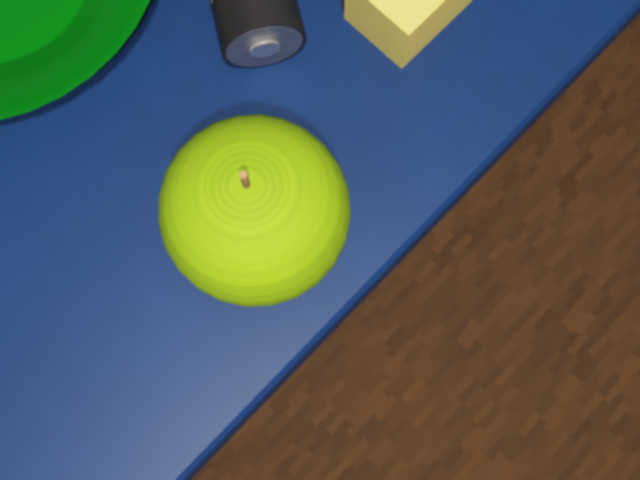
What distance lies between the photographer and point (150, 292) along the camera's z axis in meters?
0.295

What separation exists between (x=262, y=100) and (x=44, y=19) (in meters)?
0.094

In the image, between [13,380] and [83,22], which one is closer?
[13,380]

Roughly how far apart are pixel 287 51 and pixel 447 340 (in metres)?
0.929

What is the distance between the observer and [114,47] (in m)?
0.294

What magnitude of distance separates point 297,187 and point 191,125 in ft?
0.276

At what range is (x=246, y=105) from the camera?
311mm

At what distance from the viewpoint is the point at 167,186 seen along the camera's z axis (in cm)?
25.3

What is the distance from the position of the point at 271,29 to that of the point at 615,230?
1050 mm

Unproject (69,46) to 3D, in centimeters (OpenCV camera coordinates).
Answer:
(-9.7, -7.5, 30.7)

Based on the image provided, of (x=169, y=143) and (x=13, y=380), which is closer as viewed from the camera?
(x=13, y=380)

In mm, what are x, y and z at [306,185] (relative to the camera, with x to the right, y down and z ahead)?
(-4, -17, 245)

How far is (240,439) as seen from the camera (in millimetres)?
1155

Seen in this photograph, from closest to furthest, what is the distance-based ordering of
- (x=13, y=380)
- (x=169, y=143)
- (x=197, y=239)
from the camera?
(x=197, y=239), (x=13, y=380), (x=169, y=143)

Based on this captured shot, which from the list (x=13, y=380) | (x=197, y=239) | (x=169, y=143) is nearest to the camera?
(x=197, y=239)

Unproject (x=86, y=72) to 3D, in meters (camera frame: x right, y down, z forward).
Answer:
(-0.086, -0.062, 0.292)

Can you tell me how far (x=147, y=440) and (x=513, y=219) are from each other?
1.017 metres

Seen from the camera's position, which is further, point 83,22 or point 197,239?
point 83,22

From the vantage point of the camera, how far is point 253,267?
244 millimetres

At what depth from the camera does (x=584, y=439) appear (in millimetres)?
1150

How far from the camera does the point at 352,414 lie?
116.1 cm

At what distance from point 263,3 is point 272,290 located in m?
0.107

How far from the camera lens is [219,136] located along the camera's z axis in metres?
0.250
